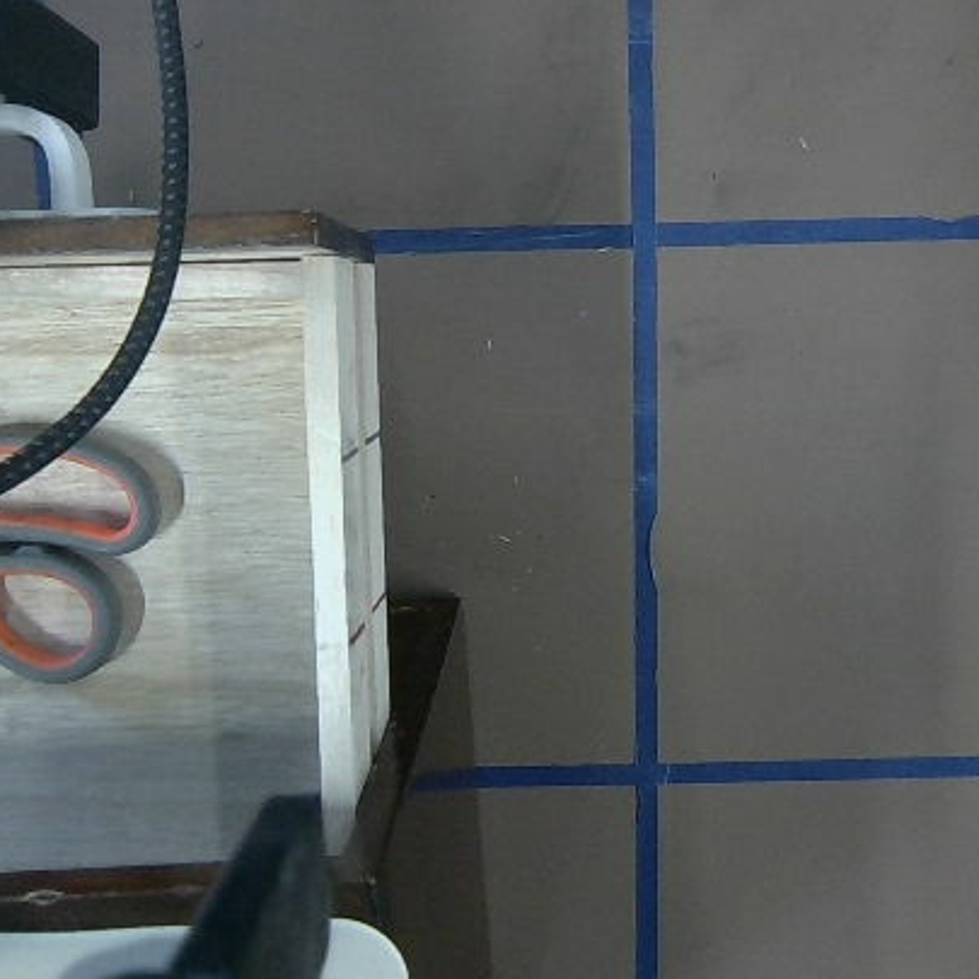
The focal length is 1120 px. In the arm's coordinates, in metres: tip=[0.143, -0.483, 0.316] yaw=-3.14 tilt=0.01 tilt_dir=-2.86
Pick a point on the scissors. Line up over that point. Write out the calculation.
Scissors: pixel (20, 569)
Spot straight below the gripper: (605, 462)
Gap right in the image ≈ -0.186 m
Gap up in the image ≈ -0.010 m
Image right, in the arm's axes = (cos(yaw), sin(yaw)) = (cos(-3.14), sin(-3.14)) = (-1.000, -0.002)
Image up, in the arm's axes = (-sin(yaw), cos(yaw)) = (0.002, -1.000)
Move = gap right * image right + gap up * image up = -0.186 * (-1.000, -0.002) + (-0.010) * (0.002, -1.000) = (0.186, 0.010) m
Target = tip + move = (0.143, -0.483) + (0.186, 0.010) = (0.329, -0.473) m
Distance to move = sqrt(0.186^2 + 0.010^2) = 0.186 m
Lined up to begin with (within 0.02 m)? 0.186 >= 0.02, so no
